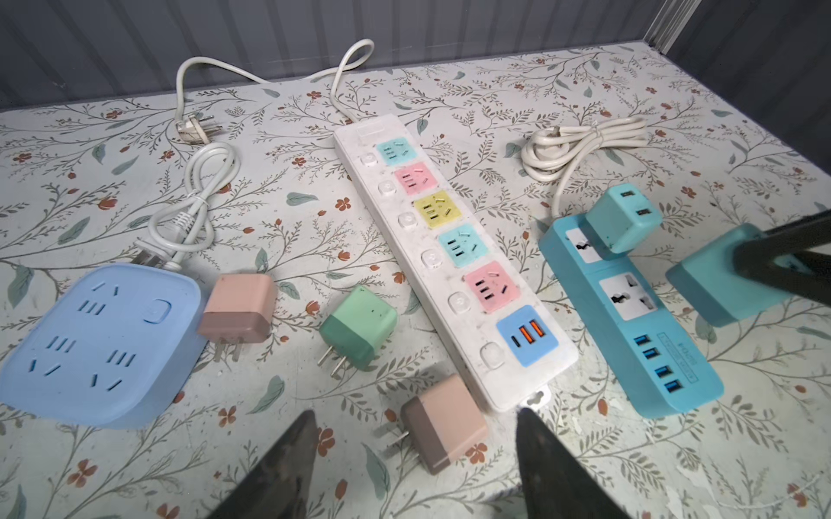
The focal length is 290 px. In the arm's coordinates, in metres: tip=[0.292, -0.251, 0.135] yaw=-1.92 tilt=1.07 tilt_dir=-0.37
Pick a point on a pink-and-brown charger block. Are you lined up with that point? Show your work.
Pink-and-brown charger block: at (449, 418)
Where the gripper would land if it went straight down: (404, 452)
Gap right in the picture ≈ 0.027 m
Gap up in the picture ≈ 0.016 m
Picture right, in the arm's axes = (cos(yaw), sin(yaw)) = (cos(-1.92), sin(-1.92)) = (-0.342, -0.940)
Picture up, in the arm's axes = (-sin(yaw), cos(yaw)) = (0.940, -0.342)
Move = gap right × picture right + gap up × picture up = 0.027 × (-0.342, -0.940) + 0.016 × (0.940, -0.342) = (0.006, -0.031) m
Goal = tip + move = (0.292, -0.251) + (0.006, -0.031) = (0.298, -0.282) m
Distance to move = √(0.006² + (-0.031)²) = 0.032 m
Lined up (within 0.02 m)? 0.032 ≥ 0.02, so no
